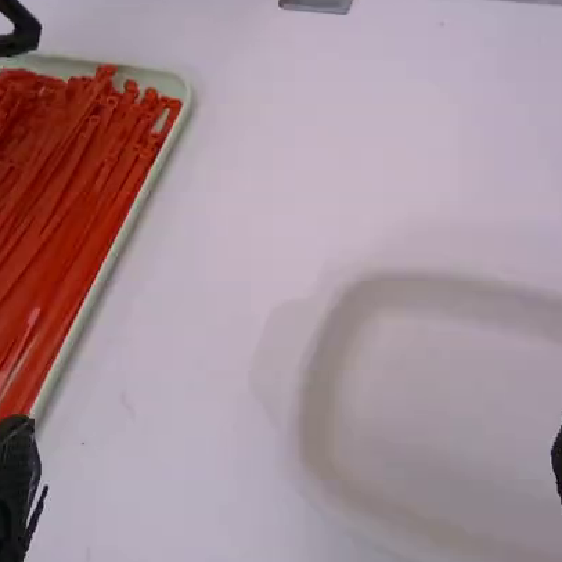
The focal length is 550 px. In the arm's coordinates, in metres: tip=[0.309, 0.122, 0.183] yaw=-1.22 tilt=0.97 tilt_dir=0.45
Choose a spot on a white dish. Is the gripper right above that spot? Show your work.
White dish: pixel (489, 391)
Spot straight below the gripper: (361, 505)
Gap right in the image ≈ 0.073 m
Gap up in the image ≈ 0.057 m
Image right, in the arm's axes = (cos(yaw), sin(yaw)) = (cos(-1.22), sin(-1.22)) = (0.344, -0.939)
Image up, in the arm's axes = (-sin(yaw), cos(yaw)) = (0.939, 0.344)
Move = gap right · image right + gap up · image up = 0.073 · (0.344, -0.939) + 0.057 · (0.939, 0.344) = (0.079, -0.049) m
Goal = tip + move = (0.309, 0.122) + (0.079, -0.049) = (0.388, 0.073) m
Length of the move = √(0.079² + (-0.049)²) = 0.093 m
Lined up (within 0.02 m)? 0.093 ≥ 0.02, so no
